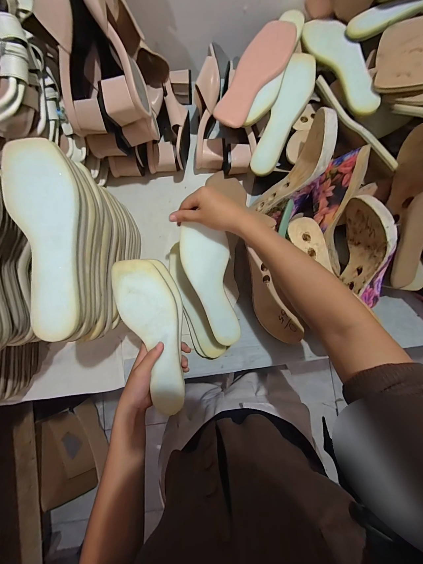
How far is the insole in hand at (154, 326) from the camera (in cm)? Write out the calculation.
Opposite edges: (124, 260), (175, 414)
Physical span ≈ 25.5 cm
Span in pixels = √((175 - 124)² + (414 - 260)²) = 162 px
Focal length ≈ 230 px
Depth = focal length × physical span / span in pixels = 230 × 25.5 / 162 = 36.2 cm
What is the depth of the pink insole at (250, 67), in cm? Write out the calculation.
Opposite edges: (291, 22), (223, 125)
Physical span ≈ 23.4 cm
Span in pixels = √((291 - 223)² + (125 - 22)²) = 123 px
Depth = focal length × physical span / span in pixels = 230 × 23.4 / 123 = 43.8 cm
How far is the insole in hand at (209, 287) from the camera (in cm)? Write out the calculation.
Opposite edges: (203, 225), (219, 343)
Physical span ≈ 20.8 cm
Span in pixels = √((219 - 203)² + (343 - 225)²) = 119 px
Depth = focal length × physical span / span in pixels = 230 × 20.8 / 119 = 40.2 cm
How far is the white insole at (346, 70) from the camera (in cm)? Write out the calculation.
Opposite edges: (311, 20), (376, 111)
Physical span ≈ 20.9 cm
Span in pixels = √((376 - 311)² + (111 - 20)²) = 112 px
Depth = focal length × physical span / span in pixels = 230 × 20.9 / 112 = 42.9 cm
